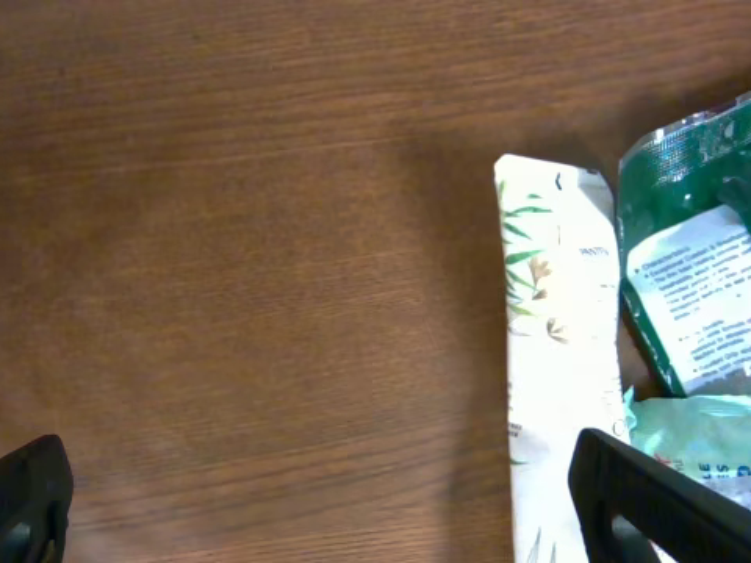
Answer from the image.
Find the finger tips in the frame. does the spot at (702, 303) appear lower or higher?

higher

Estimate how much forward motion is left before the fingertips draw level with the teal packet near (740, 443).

8.1 cm

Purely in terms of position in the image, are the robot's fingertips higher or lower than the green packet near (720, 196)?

lower

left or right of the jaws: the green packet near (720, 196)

right

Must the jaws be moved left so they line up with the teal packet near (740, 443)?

no

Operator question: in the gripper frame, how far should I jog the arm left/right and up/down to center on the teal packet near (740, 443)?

right 16.7 cm / down 7.4 cm

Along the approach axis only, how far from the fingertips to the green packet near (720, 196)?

14.7 cm

